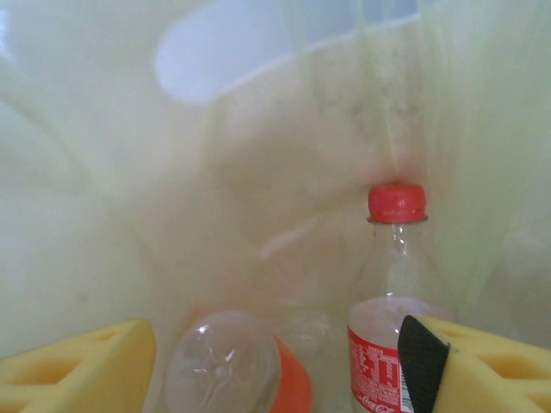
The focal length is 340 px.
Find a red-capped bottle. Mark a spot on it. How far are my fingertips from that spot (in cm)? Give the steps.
Where the fingertips would meet: pixel (276, 335), depth: about 9.3 cm
Red-capped bottle: pixel (399, 283), depth: about 19.1 cm
Ahead = object depth - fingertip depth = 19.1 - 9.3 = 9.8 cm
Right of the fingertips: about 7.1 cm
Down from the fingertips: about 0.8 cm
Distance = sqrt(ahead^2 + right^2 + down^2) = sqrt(9.8^2 + 7.1^2 + 0.8^2) = 12.1 cm
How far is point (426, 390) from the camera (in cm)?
7.9
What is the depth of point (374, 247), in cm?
19.6
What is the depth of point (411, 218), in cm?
17.8
